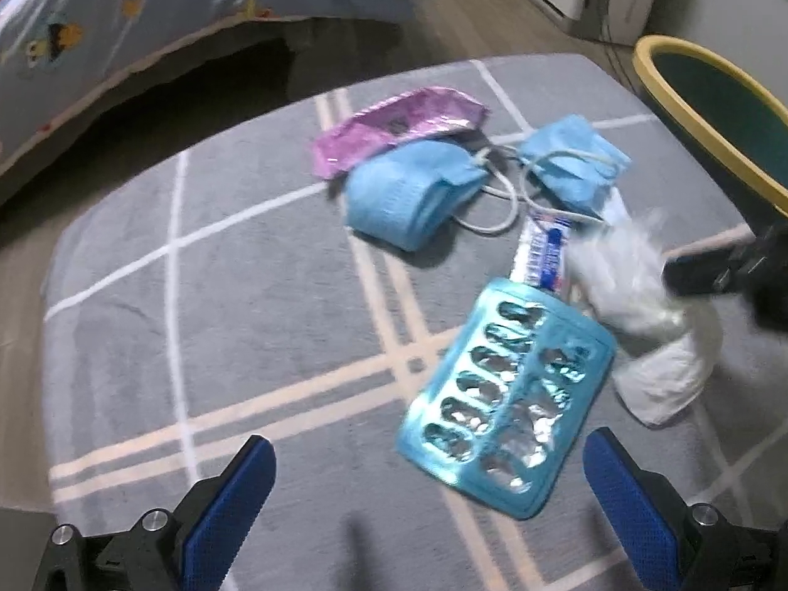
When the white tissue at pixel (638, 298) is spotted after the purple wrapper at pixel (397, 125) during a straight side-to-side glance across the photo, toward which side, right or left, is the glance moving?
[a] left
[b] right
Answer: b
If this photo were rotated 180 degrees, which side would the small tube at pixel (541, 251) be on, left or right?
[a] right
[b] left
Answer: b
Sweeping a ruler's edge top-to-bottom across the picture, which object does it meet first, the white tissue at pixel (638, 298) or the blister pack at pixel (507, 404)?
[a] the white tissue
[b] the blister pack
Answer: a
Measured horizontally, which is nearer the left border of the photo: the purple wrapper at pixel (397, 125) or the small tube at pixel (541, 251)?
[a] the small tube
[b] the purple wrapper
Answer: b
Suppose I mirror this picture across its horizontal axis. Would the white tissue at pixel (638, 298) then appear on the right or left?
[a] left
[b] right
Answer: b
